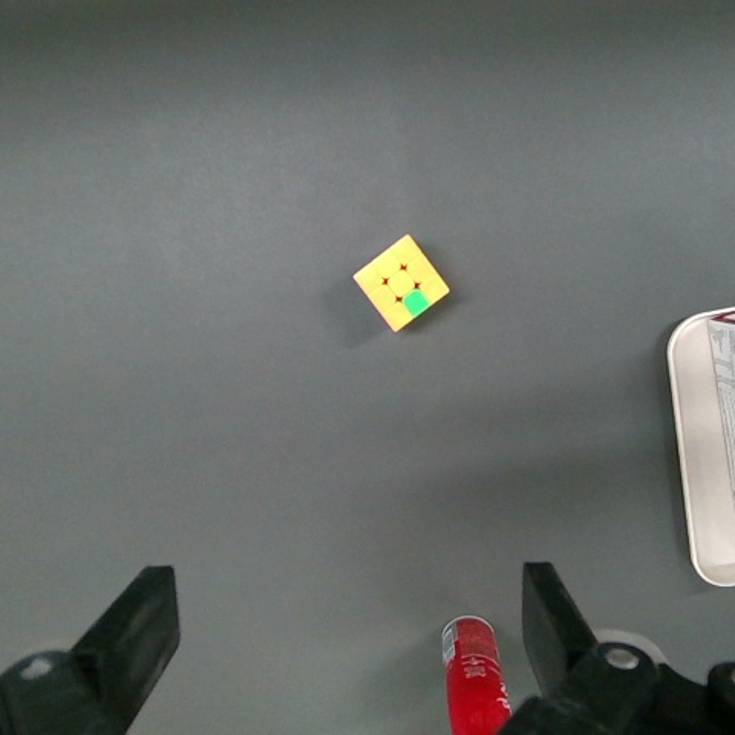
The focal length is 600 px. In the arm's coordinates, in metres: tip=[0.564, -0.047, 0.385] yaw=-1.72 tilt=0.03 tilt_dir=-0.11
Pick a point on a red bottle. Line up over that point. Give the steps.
Red bottle: at (473, 674)
Going straight down, the gripper lands at: (373, 375)
Offset right in the image ≈ 0.083 m
Offset up in the image ≈ -0.247 m
Image right, in the arm's axes = (cos(yaw), sin(yaw)) = (cos(-1.72), sin(-1.72)) = (-0.149, -0.989)
Image up, in the arm's axes = (-sin(yaw), cos(yaw)) = (0.989, -0.149)
Move = offset right × image right + offset up × image up = 0.083 × (-0.149, -0.989) + (-0.247) × (0.989, -0.149) = (-0.257, -0.045) m
New position = tip + move = (0.564, -0.047) + (-0.257, -0.045) = (0.307, -0.092) m
Distance to move = √((-0.257)² + (-0.045)²) = 0.261 m
Lined up already (within 0.02 m)? 0.261 ≥ 0.02, so no
